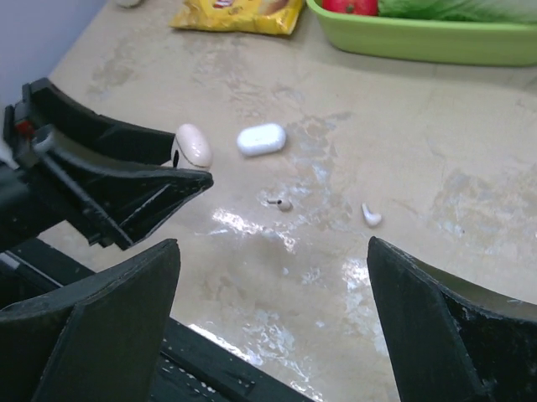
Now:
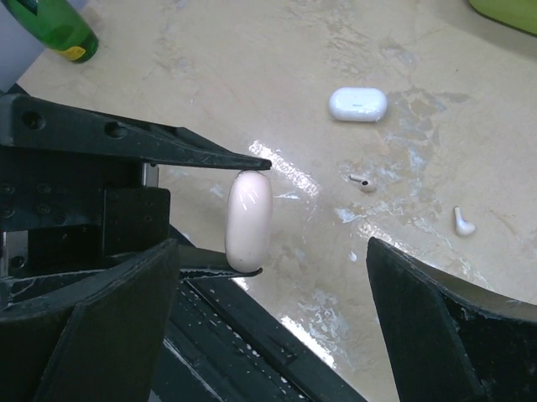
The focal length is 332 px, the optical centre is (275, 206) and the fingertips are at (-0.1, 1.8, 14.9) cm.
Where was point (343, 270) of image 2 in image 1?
[278, 286]
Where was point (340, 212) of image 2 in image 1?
[265, 234]
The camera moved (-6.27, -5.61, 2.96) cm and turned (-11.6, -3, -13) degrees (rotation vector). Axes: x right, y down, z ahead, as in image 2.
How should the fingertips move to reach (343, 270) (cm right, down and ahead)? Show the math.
Match in image 1: (278, 286)
Lens distortion: small
With the camera's turn undone = (278, 286) rotated by (11.6, 3, 13) degrees = (285, 218)
Shift in x = 285 − 343 = -58 px
Pixels from centre = 285 − 275 = 10 px
Depth = (focal length × move right − pixels from centre × move ahead) / shift = (332 × (-6.27) − 10 × 2.96) / (-58) = (-2081.64 − 29.6) / (-58) = -2111.24 / (-58) = 36.4 cm
Right of the camera ≈ 7.5 cm
Down from the camera ≈ 7.2 cm
Offset = (right, down, depth) − fingertips = (7.5, 7.2, 36.4) − (-0.1, 1.8, 14.9) = (7.6, 5.4, 21.5) cm
Between the fingers? no
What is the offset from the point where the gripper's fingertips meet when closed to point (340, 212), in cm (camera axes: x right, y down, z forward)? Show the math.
Match in image 1: (265, 234)
Lens distortion: small
With the camera's turn undone = (265, 234) rotated by (11.6, 3, 13) degrees = (284, 166)
Shift in x = 284 − 340 = -56 px
Pixels from centre = 284 − 275 = 9 px
Depth = (focal length × move right − pixels from centre × move ahead) / shift = (332 × (-6.27) − 9 × 2.96) / (-56) = (-2081.64 − 26.64) / (-56) = -2108.28 / (-56) = 37.6 cm
Right of the camera = (x − centre x) × depth / focal length = (340 − 275) × 37.6 / 332 = 7.4 cm
Down from the camera = (y − centre y) × depth / focal length = (212 − 206) × 37.6 / 332 = 0.7 cm
Offset = (right, down, depth) − fingertips = (7.4, 0.7, 37.6) − (-0.1, 1.8, 14.9) = (7.5, -1.1, 22.7) cm
Between the fingers? no
